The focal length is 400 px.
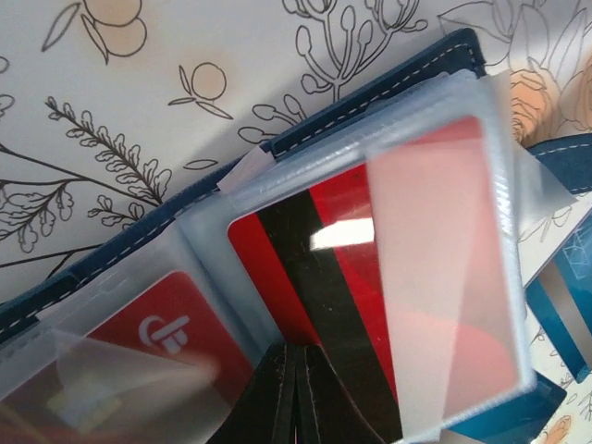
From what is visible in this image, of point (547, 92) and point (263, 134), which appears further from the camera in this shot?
point (547, 92)

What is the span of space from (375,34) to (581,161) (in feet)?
0.227

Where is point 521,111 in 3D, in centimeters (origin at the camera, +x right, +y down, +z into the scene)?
(6.4, -3.1, 11.4)

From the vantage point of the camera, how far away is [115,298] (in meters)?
0.070

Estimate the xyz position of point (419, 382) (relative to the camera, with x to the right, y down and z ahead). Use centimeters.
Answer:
(3.2, 4.2, 10.5)

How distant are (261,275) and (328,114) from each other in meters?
0.037

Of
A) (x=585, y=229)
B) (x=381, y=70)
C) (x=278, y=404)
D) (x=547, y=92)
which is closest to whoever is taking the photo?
(x=278, y=404)

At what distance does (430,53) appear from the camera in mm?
94

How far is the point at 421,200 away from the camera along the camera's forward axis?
83 millimetres

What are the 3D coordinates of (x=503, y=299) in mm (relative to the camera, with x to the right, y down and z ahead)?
(51, 19, 99)

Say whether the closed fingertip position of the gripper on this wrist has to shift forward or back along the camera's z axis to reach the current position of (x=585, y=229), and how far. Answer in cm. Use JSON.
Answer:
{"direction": "forward", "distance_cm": 5.2}

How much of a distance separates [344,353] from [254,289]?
0.029m

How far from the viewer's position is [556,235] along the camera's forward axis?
0.141m

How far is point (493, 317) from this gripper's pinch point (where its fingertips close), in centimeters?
5.1

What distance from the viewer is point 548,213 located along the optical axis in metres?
0.117

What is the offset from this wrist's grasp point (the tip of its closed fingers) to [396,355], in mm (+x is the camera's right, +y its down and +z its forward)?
(25, -1, 4)

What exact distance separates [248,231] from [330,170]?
2.0 cm

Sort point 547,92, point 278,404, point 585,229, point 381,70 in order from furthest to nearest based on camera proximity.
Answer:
point 585,229 → point 547,92 → point 381,70 → point 278,404

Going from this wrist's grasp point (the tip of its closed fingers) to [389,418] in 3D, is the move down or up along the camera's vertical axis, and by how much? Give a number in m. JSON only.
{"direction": "down", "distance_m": 0.019}

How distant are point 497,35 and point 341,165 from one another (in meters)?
0.061

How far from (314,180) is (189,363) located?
0.146 ft

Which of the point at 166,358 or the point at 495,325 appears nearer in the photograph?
the point at 166,358

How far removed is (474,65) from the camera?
0.325ft

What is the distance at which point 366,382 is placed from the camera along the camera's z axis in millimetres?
102

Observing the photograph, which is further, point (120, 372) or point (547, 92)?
point (547, 92)

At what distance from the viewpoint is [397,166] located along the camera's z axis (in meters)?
0.079

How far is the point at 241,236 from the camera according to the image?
78 millimetres
